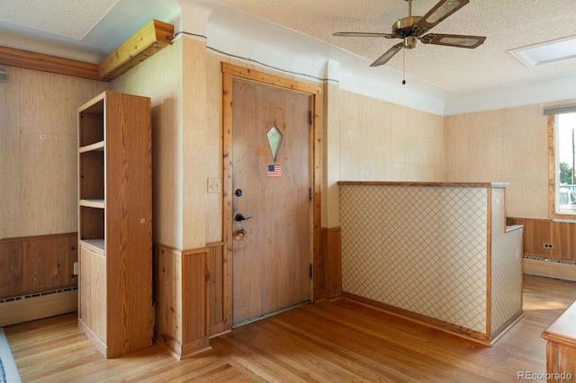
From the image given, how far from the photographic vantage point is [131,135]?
8.81 feet

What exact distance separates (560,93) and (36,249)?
6.50 m

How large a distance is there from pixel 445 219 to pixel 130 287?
8.82 ft

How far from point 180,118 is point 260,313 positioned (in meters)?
1.94

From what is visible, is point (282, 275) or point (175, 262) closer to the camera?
point (175, 262)

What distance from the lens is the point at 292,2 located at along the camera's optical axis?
2.53 metres

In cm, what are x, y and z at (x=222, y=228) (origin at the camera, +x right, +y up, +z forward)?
(-57, -32, 300)

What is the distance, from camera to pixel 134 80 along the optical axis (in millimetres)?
3213

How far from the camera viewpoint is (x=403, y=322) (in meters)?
3.26

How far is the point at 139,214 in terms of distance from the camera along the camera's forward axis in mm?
2729

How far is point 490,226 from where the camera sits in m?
2.77

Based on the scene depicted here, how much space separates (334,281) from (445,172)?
3217 mm

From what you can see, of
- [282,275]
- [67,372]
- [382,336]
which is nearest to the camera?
[67,372]

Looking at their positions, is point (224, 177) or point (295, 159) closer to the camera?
point (224, 177)

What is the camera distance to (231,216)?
121 inches

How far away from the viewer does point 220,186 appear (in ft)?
9.68

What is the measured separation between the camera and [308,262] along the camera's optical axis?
375 cm

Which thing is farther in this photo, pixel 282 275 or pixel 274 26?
pixel 282 275

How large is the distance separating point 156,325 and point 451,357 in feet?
7.72

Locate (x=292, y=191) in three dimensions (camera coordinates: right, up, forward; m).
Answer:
(0.05, 0.00, 3.57)

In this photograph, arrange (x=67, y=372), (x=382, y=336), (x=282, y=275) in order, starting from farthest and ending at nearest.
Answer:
1. (x=282, y=275)
2. (x=382, y=336)
3. (x=67, y=372)

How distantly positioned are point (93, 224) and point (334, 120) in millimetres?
2675

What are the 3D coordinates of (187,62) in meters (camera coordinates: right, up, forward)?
(-0.76, 0.97, 2.61)
